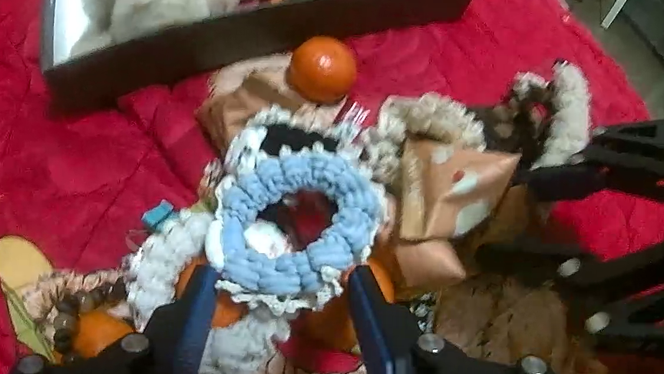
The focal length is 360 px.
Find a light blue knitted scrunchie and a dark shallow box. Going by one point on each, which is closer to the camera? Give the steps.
Light blue knitted scrunchie: at (311, 171), depth ≈ 13.4 cm
Dark shallow box: at (164, 56), depth ≈ 17.2 cm
Comparison: 13.4 < 17.2
Answer: light blue knitted scrunchie
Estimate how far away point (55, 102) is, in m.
0.17
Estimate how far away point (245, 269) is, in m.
0.12
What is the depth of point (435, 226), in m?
0.13
